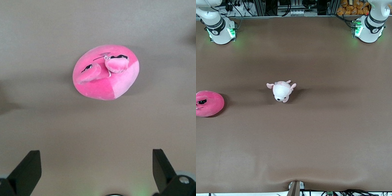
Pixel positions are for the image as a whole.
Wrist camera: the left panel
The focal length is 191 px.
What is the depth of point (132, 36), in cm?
57.9
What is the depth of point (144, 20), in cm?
56.8
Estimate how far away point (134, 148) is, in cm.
65.8
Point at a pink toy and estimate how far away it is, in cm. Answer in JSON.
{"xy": [106, 73], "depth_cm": 44.3}
